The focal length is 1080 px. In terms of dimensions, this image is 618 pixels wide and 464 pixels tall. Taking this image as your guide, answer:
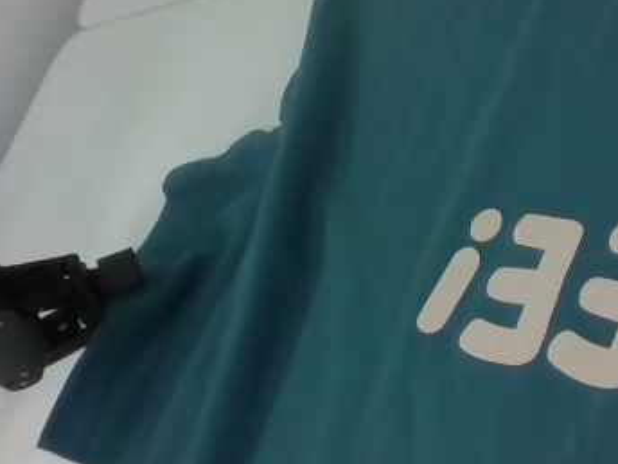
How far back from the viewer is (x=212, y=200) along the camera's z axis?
1.785 ft

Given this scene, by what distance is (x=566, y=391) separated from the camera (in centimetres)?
34.4

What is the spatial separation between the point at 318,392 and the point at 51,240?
0.317 metres

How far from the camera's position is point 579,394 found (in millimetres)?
339

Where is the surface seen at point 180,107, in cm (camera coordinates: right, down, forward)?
(-7.6, -7.4, 64.1)

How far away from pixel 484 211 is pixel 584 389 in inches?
3.58

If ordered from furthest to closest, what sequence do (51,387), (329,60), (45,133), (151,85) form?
(45,133) → (151,85) → (51,387) → (329,60)

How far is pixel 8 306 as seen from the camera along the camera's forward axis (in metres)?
0.500

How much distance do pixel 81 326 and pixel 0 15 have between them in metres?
0.408

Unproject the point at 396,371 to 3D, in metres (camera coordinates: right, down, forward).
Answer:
(0.032, 0.051, 0.404)

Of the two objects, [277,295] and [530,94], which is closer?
[530,94]

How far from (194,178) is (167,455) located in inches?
5.78

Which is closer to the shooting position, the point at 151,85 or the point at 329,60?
the point at 329,60

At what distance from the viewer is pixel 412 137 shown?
18.09 inches

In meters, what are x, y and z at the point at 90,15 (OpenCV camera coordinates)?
(-0.166, -0.165, 0.825)

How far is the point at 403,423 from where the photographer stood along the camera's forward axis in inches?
15.35

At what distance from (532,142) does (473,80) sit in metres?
0.054

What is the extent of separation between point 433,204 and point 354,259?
0.141 ft

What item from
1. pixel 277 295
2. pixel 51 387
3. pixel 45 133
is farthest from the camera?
pixel 45 133

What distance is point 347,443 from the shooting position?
0.406 m

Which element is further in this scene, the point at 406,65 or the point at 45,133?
the point at 45,133

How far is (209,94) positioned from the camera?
62.0cm

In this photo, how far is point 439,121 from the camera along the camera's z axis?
0.451 m
